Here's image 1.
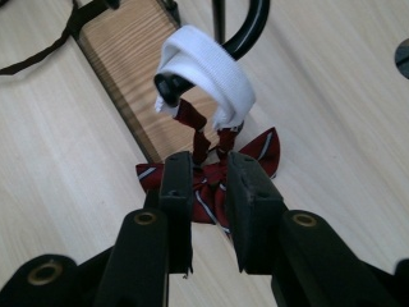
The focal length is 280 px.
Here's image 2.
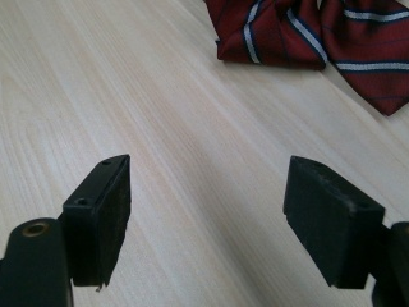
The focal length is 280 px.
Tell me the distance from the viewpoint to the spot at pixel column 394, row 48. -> 17.1 centimeters
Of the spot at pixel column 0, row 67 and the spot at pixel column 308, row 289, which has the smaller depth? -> The spot at pixel column 308, row 289
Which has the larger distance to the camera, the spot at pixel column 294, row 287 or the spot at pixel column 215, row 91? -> The spot at pixel column 215, row 91
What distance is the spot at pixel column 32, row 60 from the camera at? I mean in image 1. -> 29.2 centimeters
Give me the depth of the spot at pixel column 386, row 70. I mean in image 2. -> 16.7 centimeters
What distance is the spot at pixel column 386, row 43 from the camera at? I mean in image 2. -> 17.4 centimeters
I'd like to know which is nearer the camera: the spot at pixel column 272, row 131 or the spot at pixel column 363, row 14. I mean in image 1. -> The spot at pixel column 272, row 131
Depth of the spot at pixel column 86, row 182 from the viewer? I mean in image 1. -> 28.4 centimeters
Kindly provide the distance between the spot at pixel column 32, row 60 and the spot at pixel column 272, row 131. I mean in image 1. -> 26.7 centimeters
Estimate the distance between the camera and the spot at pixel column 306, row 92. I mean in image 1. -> 29.6 centimeters
